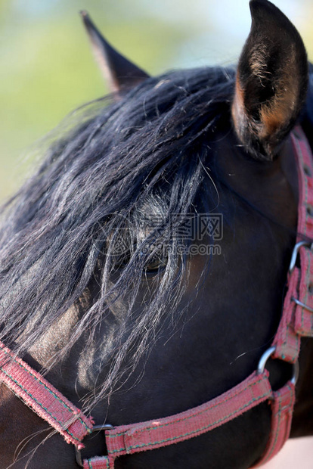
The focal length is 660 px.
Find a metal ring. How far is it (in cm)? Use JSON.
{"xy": [265, 360], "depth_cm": 65.6}
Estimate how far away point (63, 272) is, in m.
0.612
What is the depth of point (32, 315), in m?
0.608
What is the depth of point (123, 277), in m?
0.616
